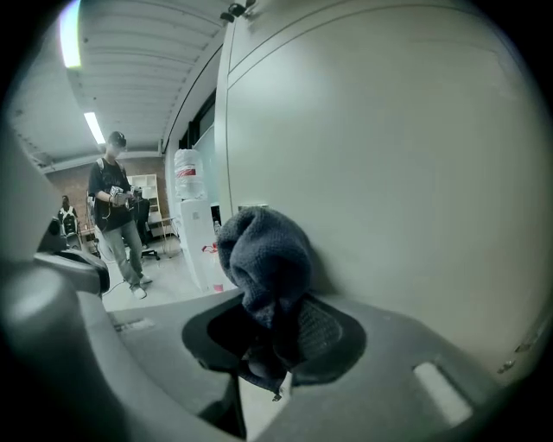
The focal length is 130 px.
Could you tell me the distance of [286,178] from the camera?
0.092 m

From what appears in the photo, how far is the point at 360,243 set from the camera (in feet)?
0.224

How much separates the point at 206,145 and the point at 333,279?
245.6 cm

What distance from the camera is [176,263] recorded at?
1593mm

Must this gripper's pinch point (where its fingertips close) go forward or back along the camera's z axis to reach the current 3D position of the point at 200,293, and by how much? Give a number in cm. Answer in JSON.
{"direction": "forward", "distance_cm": 92.1}

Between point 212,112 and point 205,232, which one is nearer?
point 205,232

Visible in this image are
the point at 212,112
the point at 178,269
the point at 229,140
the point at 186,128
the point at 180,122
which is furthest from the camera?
the point at 186,128

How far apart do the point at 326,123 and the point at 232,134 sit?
0.103m

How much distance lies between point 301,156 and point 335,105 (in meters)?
0.039

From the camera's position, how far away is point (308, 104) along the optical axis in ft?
0.226

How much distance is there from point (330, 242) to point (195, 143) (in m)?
3.065

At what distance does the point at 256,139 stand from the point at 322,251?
107mm

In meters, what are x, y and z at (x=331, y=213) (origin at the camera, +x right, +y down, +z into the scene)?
(0.033, -0.005, 0.077)

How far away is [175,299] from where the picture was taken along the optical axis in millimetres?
932

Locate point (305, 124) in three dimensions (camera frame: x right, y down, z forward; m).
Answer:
(0.018, -0.064, 0.074)

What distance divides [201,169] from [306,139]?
1.338 meters

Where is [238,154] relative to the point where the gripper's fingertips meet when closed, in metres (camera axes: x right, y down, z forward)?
(-0.034, -0.122, 0.016)

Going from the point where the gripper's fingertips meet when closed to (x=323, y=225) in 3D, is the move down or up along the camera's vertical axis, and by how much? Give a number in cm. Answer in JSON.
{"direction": "up", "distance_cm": 5.0}

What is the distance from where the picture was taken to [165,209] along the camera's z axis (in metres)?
3.138

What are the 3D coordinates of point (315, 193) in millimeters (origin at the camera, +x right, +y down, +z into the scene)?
(24, -18, 81)

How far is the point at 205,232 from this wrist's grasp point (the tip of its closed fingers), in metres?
1.169

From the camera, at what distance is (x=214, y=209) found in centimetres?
191.1

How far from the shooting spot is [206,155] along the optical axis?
5.958 feet

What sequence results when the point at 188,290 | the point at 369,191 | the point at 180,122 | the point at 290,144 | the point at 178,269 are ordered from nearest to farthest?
the point at 369,191 < the point at 290,144 < the point at 188,290 < the point at 178,269 < the point at 180,122

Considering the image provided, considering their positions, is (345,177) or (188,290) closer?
(345,177)

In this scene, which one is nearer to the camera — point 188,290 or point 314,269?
point 314,269

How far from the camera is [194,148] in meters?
2.152
